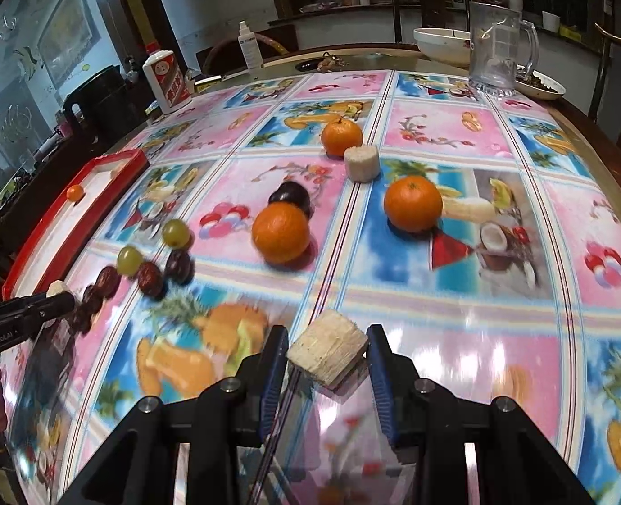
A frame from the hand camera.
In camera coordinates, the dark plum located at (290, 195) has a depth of 7.1 inches.
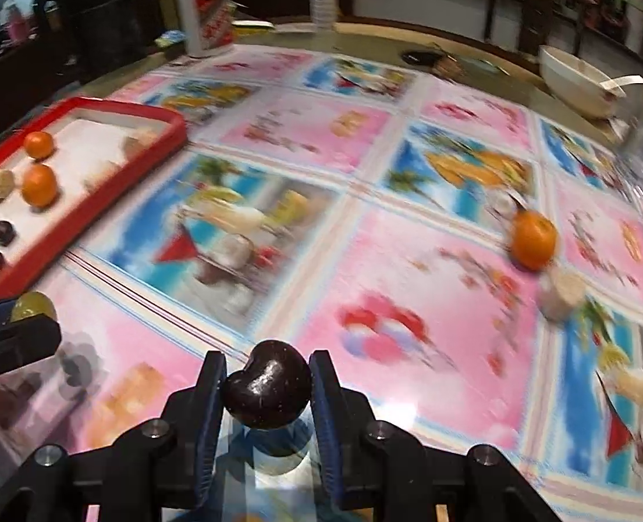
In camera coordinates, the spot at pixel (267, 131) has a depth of 11.9 inches.
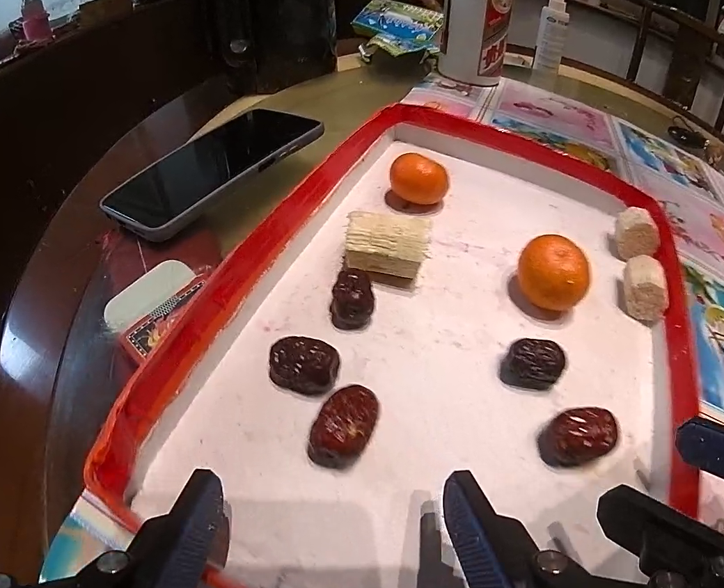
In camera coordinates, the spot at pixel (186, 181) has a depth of 10.1 inches.
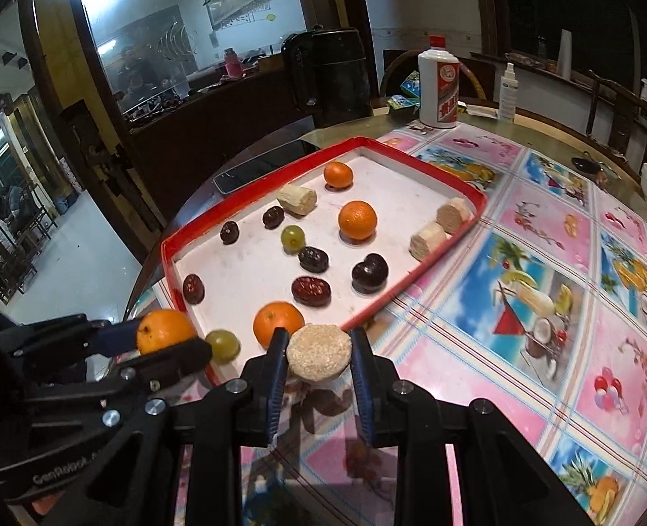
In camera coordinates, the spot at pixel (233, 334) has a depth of 7.5 inches.
